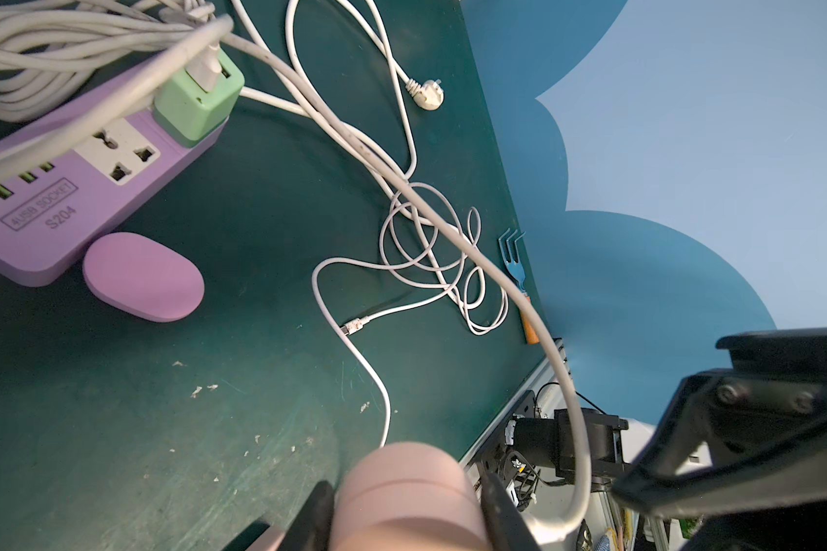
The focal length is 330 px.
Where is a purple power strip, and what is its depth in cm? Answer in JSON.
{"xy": [57, 193], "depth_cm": 16.5}
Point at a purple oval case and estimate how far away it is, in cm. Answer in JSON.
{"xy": [144, 277], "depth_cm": 19.0}
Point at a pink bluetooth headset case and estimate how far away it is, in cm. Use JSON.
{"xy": [407, 498], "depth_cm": 7.5}
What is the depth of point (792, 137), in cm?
44.6
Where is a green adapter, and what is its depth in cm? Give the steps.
Pixel: (197, 99)
Opposite edges: (165, 126), (236, 66)
Apparent size = sqrt((236 - 165)**2 + (126 - 66)**2) = 93 px
Physical size ~ 5.4 cm
Depth = focal length * physical size / apparent size = 330 * 5.4 / 93 = 19.2 cm
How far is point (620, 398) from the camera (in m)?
0.667
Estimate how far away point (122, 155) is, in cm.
18.7
